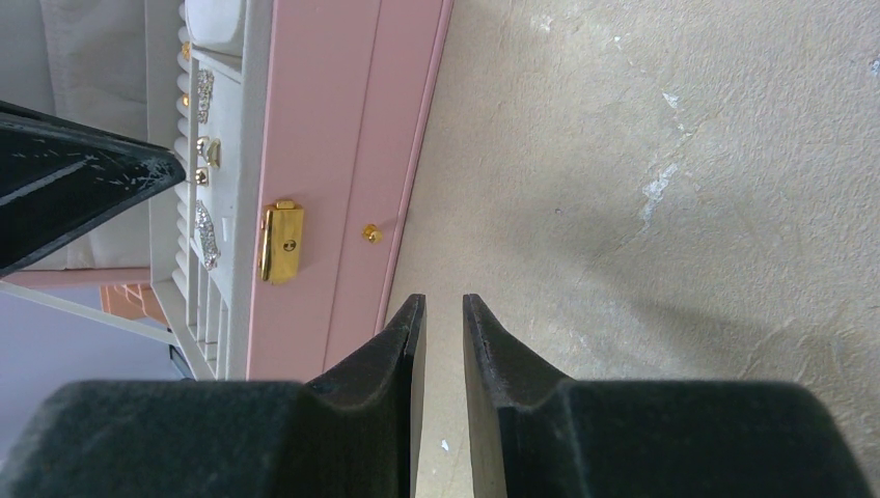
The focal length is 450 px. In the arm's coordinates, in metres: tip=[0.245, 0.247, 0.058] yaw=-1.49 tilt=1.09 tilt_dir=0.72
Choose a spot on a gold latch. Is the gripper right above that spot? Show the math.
Gold latch: at (282, 215)
Where the gripper would land: (534, 285)
Error right in the picture ~ -0.071 m
Error up in the picture ~ 0.028 m
Picture right, in the arm's axes = (cos(yaw), sin(yaw)) = (cos(-1.49), sin(-1.49)) = (0.081, -0.997)
Picture up, in the arm's axes = (-sin(yaw), cos(yaw)) = (0.997, 0.081)
Move = error right * picture right + error up * picture up = -0.071 * (0.081, -0.997) + 0.028 * (0.997, 0.081) = (0.022, 0.073) m
Target = tip + move = (0.245, 0.247) + (0.022, 0.073) = (0.267, 0.320) m
Distance to move = sqrt(0.022**2 + 0.073**2) = 0.076 m
Lined up (within 0.02 m)? 0.076 >= 0.02, so no
